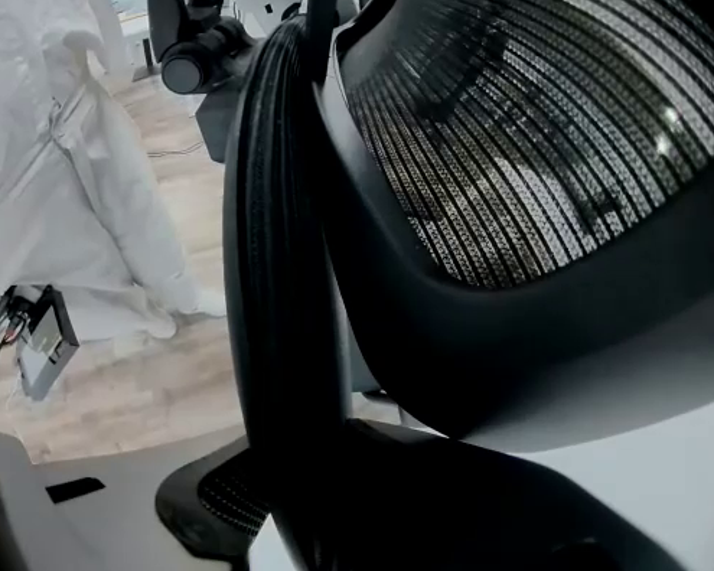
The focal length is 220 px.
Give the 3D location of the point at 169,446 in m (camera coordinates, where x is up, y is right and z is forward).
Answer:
(-0.671, -0.763, 0.552)

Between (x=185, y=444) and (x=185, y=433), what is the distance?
5.1 cm

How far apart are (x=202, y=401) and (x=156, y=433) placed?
27.0 centimetres

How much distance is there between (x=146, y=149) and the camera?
885 mm

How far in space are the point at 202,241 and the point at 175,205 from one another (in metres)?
0.294

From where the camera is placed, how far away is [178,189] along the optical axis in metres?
0.899

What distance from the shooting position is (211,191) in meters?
0.967

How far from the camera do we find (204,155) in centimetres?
101.7

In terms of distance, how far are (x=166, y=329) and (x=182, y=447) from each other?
52.0 cm

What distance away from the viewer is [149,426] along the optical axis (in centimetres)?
54.4

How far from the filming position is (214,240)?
90.2cm

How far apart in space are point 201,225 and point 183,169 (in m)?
0.442

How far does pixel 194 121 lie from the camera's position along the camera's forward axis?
107.0 cm

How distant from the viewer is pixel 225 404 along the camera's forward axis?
2.357 ft

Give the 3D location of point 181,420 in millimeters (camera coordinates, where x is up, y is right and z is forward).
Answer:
(-560, -718, 617)

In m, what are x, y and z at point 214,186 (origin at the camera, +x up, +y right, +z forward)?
(0.561, -0.748, 0.980)

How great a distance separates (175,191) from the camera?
89.1cm

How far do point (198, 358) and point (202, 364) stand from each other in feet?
0.105
